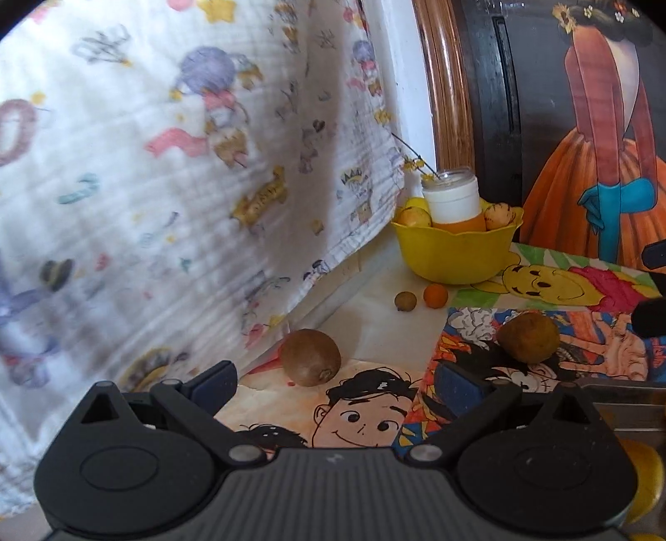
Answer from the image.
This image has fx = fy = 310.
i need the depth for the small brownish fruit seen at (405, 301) 39.3 cm or so.
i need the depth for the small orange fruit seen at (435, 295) 39.0 cm or so.
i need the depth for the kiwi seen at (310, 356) 28.0 cm or so.
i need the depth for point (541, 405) 7.8 cm or so.
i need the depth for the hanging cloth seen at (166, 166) 13.8 cm or so.
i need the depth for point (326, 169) 32.7 cm or so.
